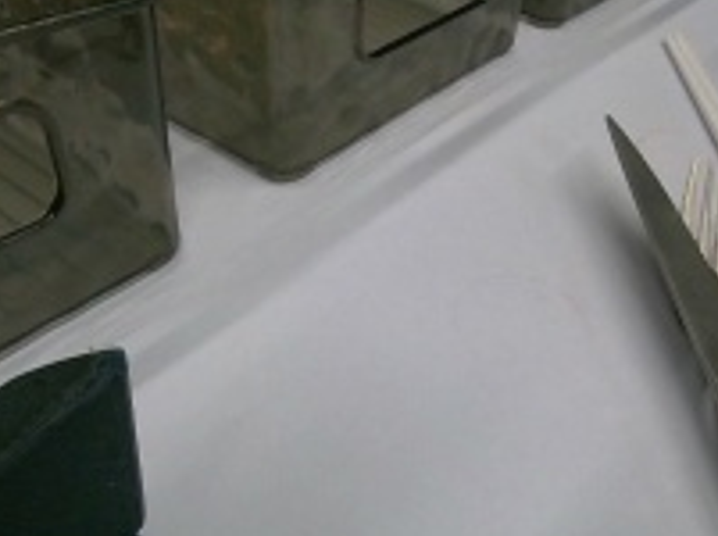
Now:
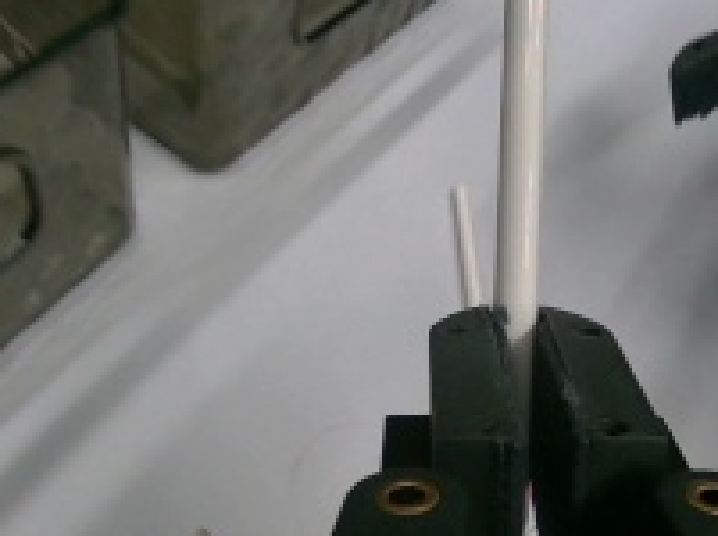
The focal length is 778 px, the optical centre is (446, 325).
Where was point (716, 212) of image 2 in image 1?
out of view
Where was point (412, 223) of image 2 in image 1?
[680, 58]
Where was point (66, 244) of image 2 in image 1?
[492, 21]
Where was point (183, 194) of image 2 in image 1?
[534, 37]
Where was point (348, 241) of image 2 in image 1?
[641, 62]
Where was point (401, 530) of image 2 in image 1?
on the gripper
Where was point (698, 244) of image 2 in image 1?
out of view
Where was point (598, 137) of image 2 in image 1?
out of view
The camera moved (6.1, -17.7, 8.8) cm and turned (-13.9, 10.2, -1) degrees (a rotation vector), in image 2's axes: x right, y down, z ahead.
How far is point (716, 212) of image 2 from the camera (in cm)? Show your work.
Match in image 1: out of view, so can't triangulate
Estimated depth ≈ 29.0 cm
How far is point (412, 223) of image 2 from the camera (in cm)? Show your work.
Match in image 1: (680, 58)
Lens distortion: small
Corrected for the turn = (680, 58) rotated by (13.9, -10.2, 1) degrees = (560, -157)
Disparity in y = -157 - 223 = -380 px
Pixels from centre = -157 - 325 = -482 px
Depth = (focal length · move down - pixels from centre · move ahead) / disparity = (778 · (-17.7) - (-482) · 8.8) / (-380) = (-13770.6 - (-4241.6)) / (-380) = -9529 / (-380) = 25.1 cm
